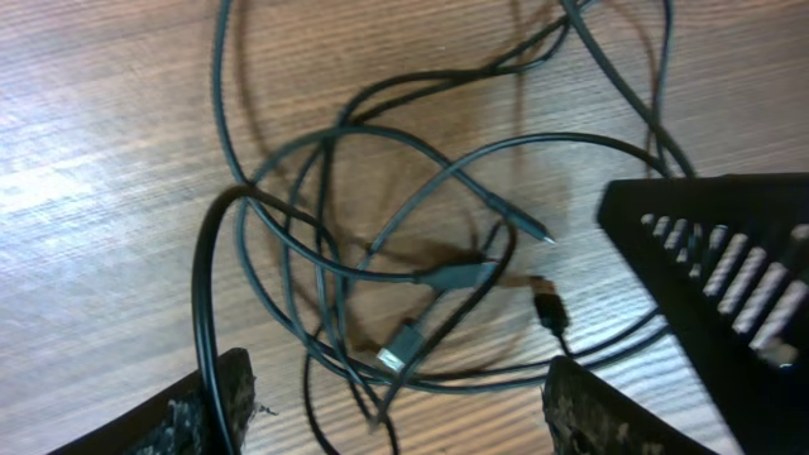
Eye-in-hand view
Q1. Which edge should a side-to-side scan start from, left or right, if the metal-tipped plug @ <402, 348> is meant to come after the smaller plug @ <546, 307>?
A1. right

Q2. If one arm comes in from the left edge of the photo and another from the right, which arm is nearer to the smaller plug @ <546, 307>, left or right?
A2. right

